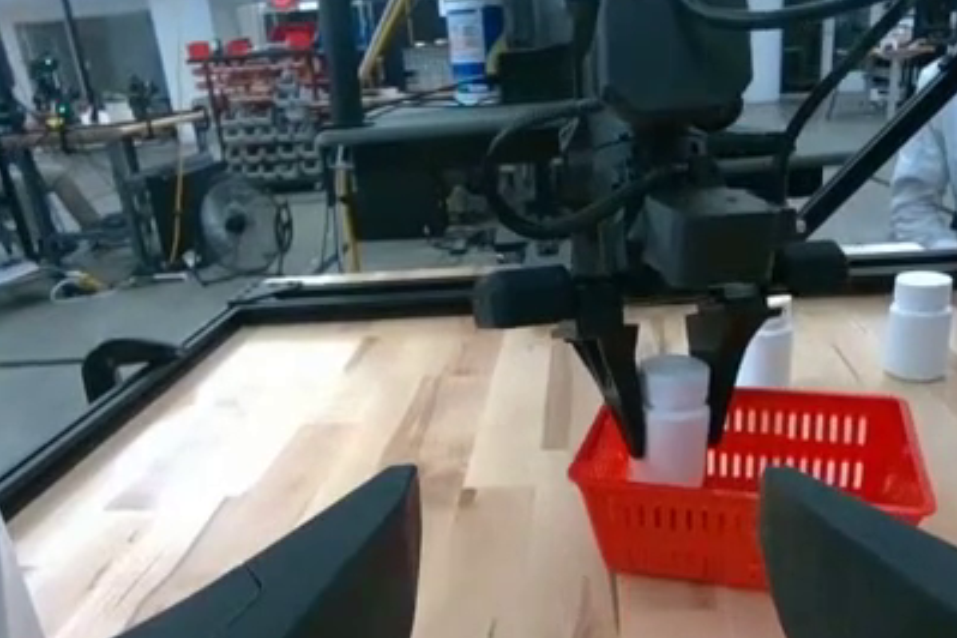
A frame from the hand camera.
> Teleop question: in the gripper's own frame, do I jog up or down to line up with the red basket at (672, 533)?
down
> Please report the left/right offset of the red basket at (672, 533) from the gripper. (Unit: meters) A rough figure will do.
0.06 m right
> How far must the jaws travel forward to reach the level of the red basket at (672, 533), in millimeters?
243 mm
